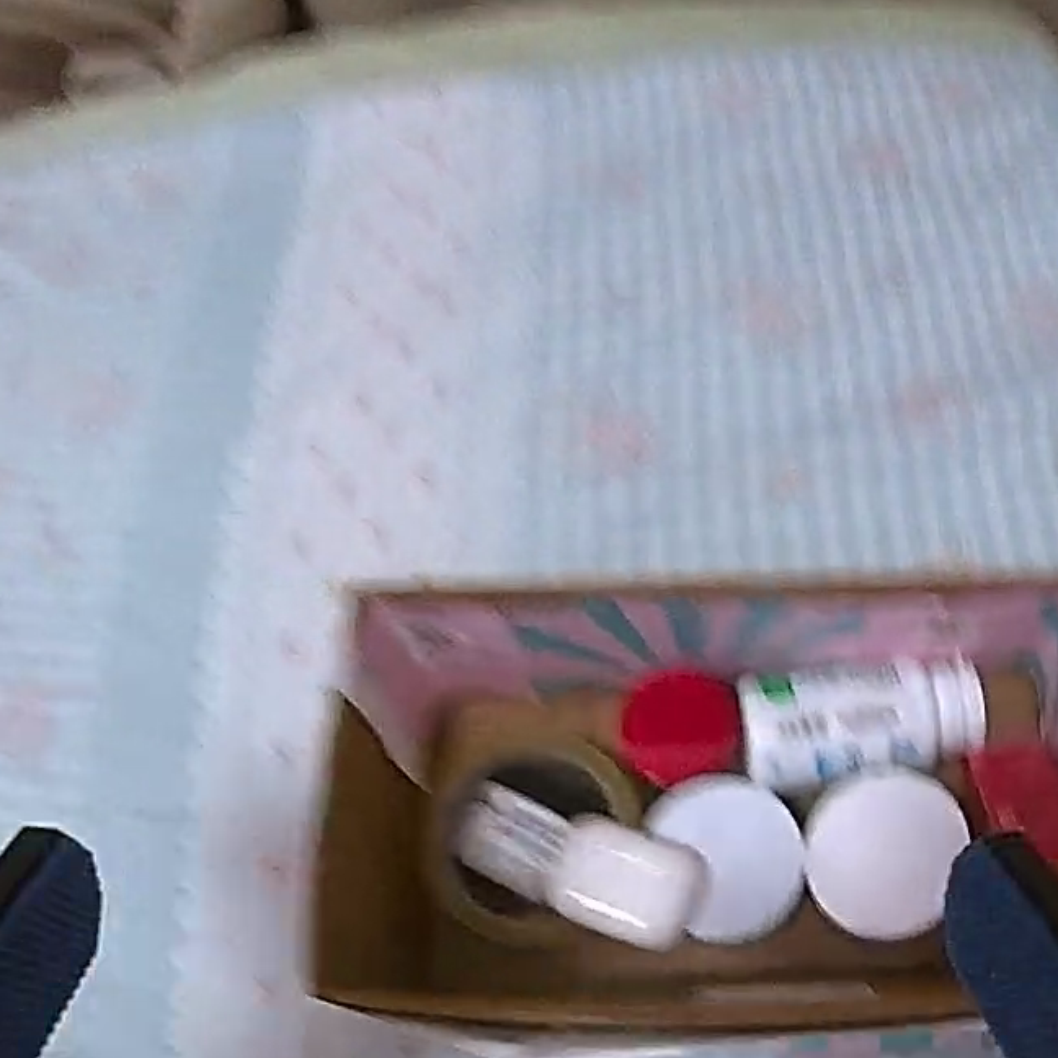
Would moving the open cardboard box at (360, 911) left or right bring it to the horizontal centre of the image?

right

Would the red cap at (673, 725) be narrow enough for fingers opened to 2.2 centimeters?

no

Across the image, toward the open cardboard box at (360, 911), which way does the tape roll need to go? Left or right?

left

